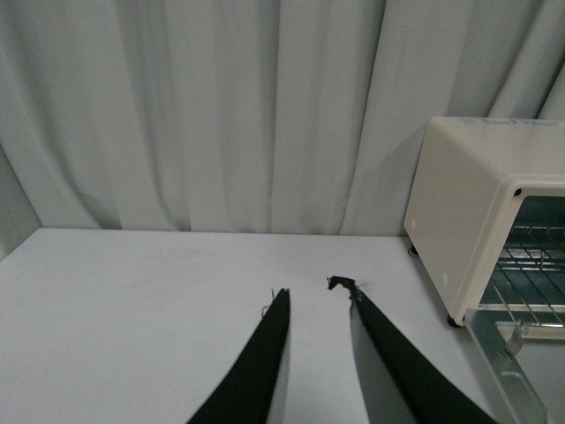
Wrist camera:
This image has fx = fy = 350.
> Measured from the camera, is point (312, 119) farther than point (32, 388)? (Y/N)
Y
> How far does point (42, 177) lie from the point of view of this shot, in m?
0.525 m
> camera to point (270, 109) distance pls
Give it in m.
0.464 m
